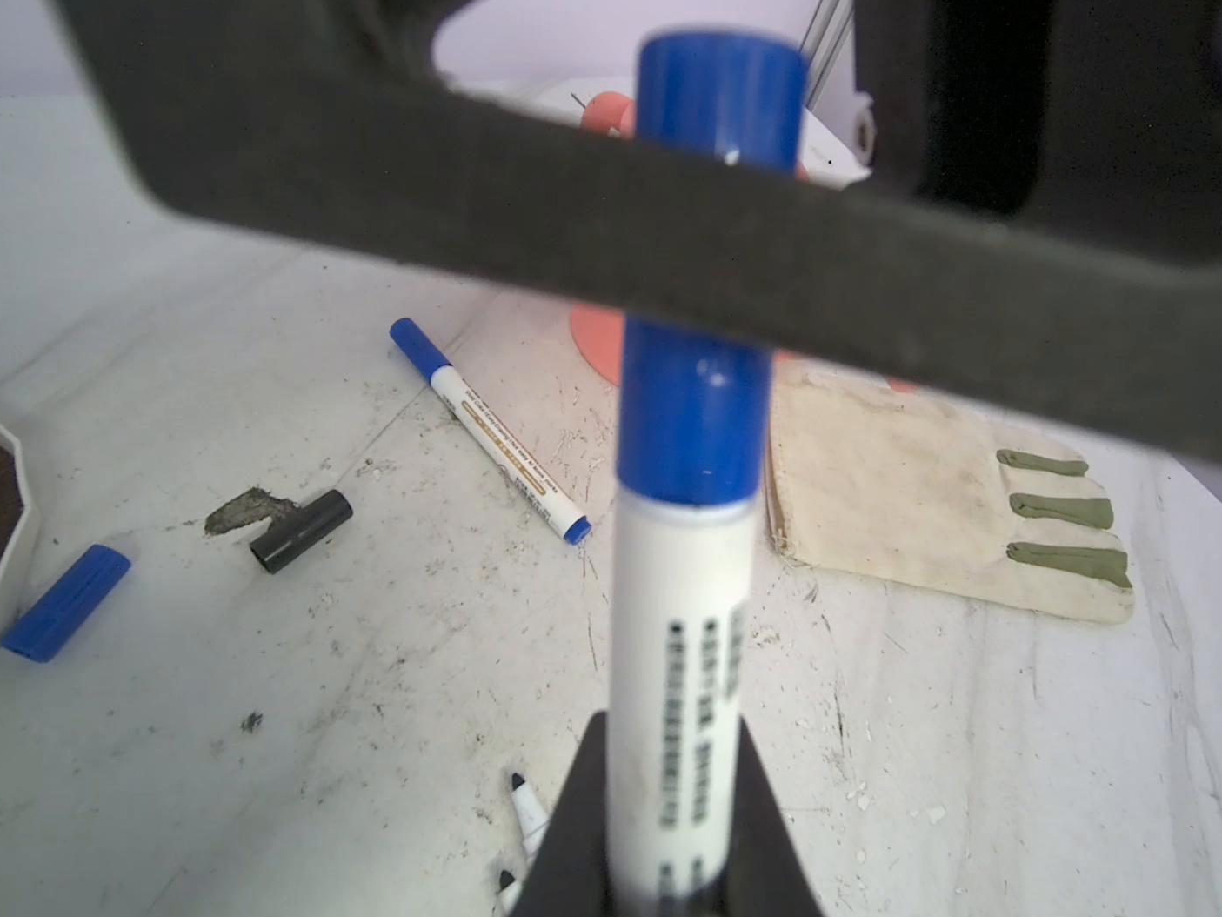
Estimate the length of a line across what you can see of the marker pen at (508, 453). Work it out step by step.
Actual span: about 13.7 cm
Edges: (394, 324), (583, 538)
Apparent span = sqrt((583 - 394)^2 + (538 - 324)^2) = 286 px
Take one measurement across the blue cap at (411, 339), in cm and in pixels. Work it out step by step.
Actual span: about 3.2 cm
Edges: (396, 321), (437, 370)
Apparent span = sqrt((437 - 396)^2 + (370 - 321)^2) = 64 px
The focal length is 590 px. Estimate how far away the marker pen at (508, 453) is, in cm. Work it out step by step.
Distance = focal length * actual span / apparent span = 590 * 13.7 / 286 = 28.3 cm
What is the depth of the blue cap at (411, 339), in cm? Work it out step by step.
Distance = focal length * actual span / apparent span = 590 * 3.2 / 64 = 29.5 cm
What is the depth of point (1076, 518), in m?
0.377
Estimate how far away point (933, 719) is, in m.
0.279
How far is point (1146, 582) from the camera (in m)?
0.381
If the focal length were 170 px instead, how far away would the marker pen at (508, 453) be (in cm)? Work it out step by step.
Distance = focal length * actual span / apparent span = 170 * 13.7 / 286 = 8.1 cm
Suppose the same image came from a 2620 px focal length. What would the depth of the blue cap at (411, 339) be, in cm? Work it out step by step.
Distance = focal length * actual span / apparent span = 2620 * 3.2 / 64 = 131.0 cm
